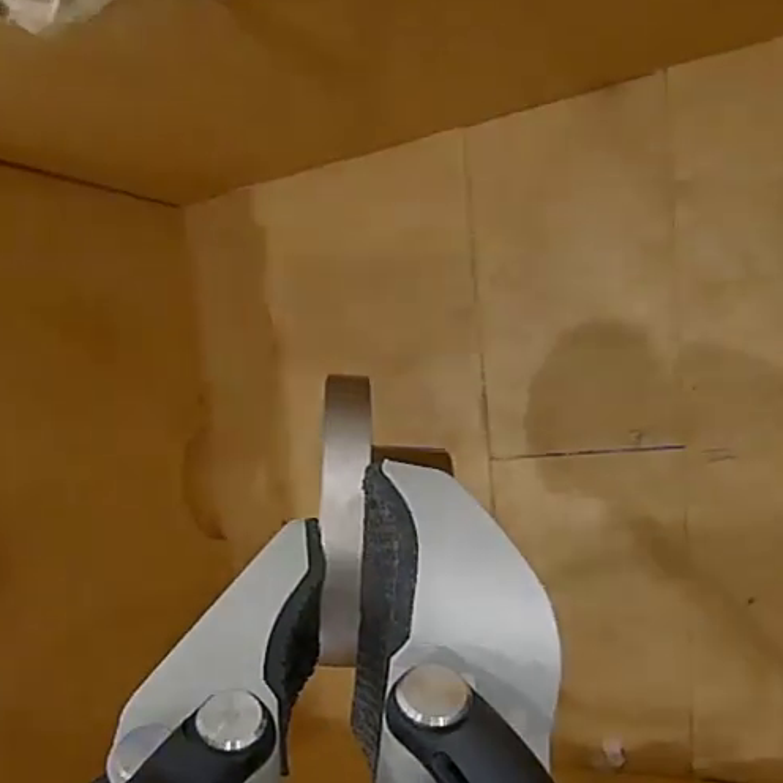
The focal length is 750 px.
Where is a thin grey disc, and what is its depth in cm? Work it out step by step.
Position in the image: (341, 439)
Opposite edges: (337, 665), (349, 376)
Size in the image = √((349 − 337)² + (665 − 376)²) = 289 px
Physical size ≈ 4.8 cm
Distance from the camera = focal length × physical size ÷ size in the image = 750 × 4.8 ÷ 289 = 12.5 cm
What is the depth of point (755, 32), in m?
0.195
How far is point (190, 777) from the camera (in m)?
0.080
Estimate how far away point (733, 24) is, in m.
0.186
